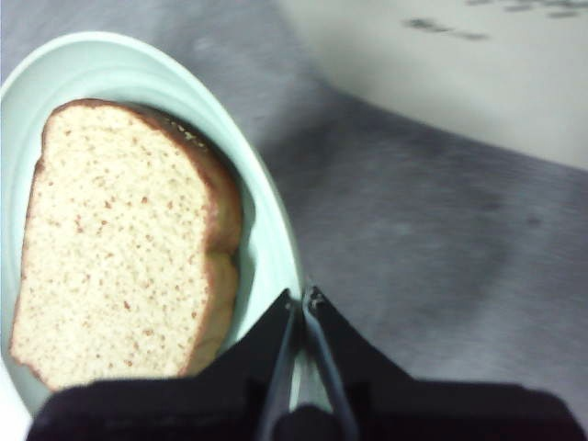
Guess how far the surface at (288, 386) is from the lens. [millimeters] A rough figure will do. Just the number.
109
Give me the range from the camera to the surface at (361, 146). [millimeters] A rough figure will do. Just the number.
296
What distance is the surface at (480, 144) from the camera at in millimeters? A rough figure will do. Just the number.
268
